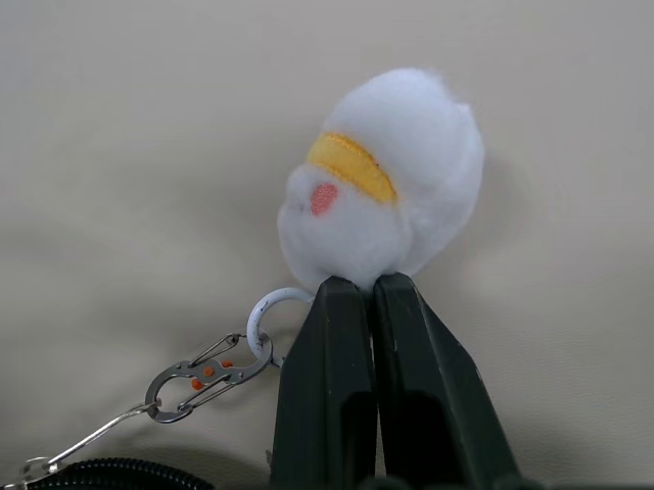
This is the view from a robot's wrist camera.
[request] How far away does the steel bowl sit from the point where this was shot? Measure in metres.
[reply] no steel bowl in this image
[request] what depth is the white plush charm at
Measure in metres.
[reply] about 0.088 metres
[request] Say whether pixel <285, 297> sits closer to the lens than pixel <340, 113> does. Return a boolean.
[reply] false
